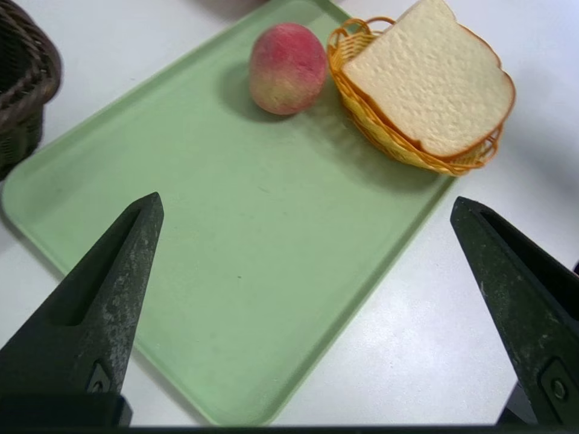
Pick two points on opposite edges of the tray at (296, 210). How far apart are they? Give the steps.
Physical size ≈ 27.1 cm
Edges: (144, 82), (361, 303)
Size in the image = √((361 − 144)² + (303 − 82)²) = 310 px
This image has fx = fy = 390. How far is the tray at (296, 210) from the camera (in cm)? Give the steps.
Depth = focal length × physical size ÷ size in the image = 390 × 27.1 ÷ 310 = 34.1 cm
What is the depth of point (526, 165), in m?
0.411
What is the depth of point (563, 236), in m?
0.386
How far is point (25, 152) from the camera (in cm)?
29.5
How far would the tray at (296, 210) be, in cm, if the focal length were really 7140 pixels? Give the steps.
Depth = focal length × physical size ÷ size in the image = 7140 × 27.1 ÷ 310 = 624.2 cm
